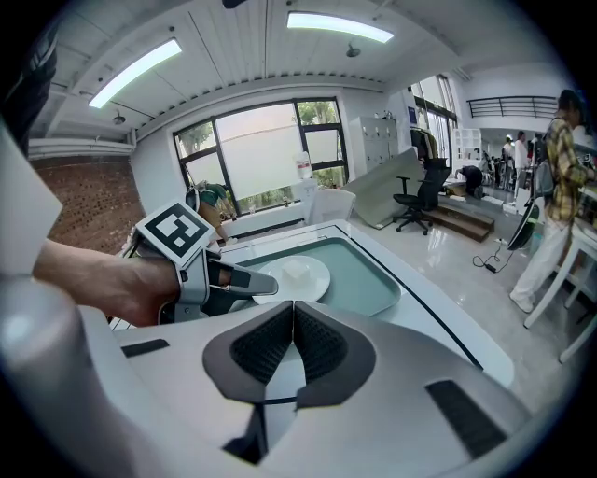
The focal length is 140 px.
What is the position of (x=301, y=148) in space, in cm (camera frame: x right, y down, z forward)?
(11.0, -179.1, 271.6)

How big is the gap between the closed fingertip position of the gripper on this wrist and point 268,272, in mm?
217

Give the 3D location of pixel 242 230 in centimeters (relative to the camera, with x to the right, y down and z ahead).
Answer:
(-111.5, -6.5, 281.1)

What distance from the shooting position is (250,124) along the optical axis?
7.716ft

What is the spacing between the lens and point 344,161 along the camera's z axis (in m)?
2.92

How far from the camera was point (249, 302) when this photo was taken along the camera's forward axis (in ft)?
0.78

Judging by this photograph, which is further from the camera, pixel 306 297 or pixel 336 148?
pixel 336 148

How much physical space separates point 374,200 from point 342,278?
8.118 ft

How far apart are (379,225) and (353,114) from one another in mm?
2409

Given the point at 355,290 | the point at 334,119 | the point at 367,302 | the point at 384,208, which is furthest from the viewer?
the point at 334,119

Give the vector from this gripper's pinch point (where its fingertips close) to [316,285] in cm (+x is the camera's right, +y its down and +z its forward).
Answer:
(4.4, 4.2, 14.0)

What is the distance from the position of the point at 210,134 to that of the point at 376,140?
3291 mm

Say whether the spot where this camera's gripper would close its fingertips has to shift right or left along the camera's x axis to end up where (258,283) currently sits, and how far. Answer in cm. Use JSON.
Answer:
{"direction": "left", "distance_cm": 5.1}

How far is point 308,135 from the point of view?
103.91 inches

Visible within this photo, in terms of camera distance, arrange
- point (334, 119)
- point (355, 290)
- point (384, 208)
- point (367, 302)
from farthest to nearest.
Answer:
point (334, 119), point (384, 208), point (355, 290), point (367, 302)

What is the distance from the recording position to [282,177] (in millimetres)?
2872

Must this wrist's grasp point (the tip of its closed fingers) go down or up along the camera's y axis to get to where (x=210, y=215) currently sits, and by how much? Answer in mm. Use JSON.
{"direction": "up", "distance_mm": 350}

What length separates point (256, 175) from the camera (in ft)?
9.01

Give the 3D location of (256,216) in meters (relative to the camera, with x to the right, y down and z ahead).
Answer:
(-0.799, -0.346, 2.757)

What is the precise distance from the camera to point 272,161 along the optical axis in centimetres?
270.9

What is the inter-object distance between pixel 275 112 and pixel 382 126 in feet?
7.08

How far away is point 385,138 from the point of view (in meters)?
2.16

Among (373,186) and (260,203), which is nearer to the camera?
(373,186)

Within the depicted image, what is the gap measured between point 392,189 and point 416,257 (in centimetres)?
145.5

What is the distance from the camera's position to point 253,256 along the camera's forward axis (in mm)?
400

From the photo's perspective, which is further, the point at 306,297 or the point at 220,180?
the point at 220,180

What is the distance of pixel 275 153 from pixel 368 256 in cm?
297.6
